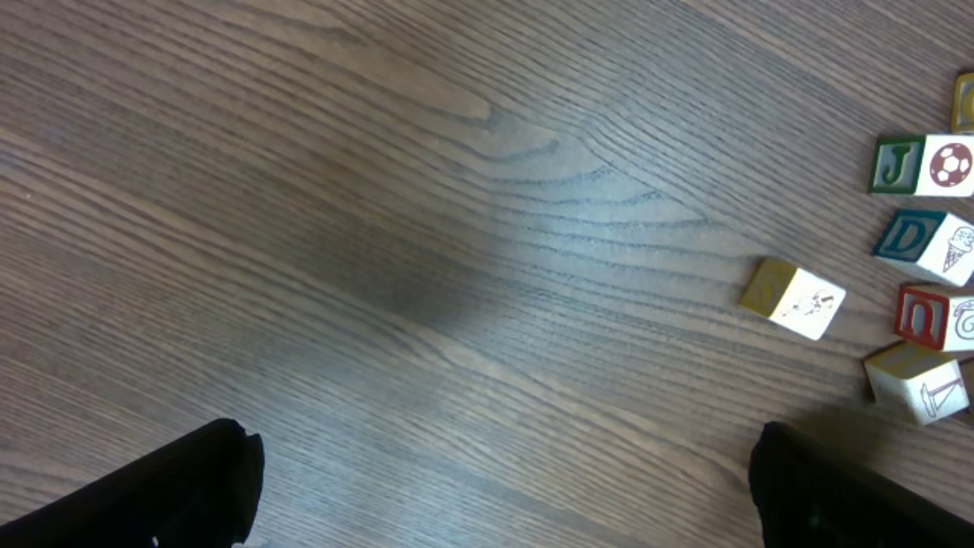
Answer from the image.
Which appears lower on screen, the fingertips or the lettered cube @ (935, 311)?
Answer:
In the picture, the fingertips appear lower than the lettered cube @ (935, 311).
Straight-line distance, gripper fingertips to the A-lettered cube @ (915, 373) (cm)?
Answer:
It's 28.9 cm.
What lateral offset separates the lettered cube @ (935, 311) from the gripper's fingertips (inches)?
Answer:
Roughly 9.5 in to the right for the lettered cube @ (935, 311).
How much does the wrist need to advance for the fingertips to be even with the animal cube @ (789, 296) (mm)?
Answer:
Still 150 mm.
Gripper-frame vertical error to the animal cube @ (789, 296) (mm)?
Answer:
The up/down offset of the animal cube @ (789, 296) from the tool axis, in the gripper frame, is 48 mm down.
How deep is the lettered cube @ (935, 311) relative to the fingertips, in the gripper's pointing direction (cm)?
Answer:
About 15.9 cm along the axis.
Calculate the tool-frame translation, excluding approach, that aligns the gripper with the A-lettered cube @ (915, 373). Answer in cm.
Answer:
The in-plane displacement from the gripper axis to the A-lettered cube @ (915, 373) amounts to 23.2 cm to the right and 9.3 cm down.
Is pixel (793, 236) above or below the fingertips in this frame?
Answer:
Pixel (793, 236) appears above the fingertips in the frame.
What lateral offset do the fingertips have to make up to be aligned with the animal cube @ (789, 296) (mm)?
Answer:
From here, 154 mm to the right.
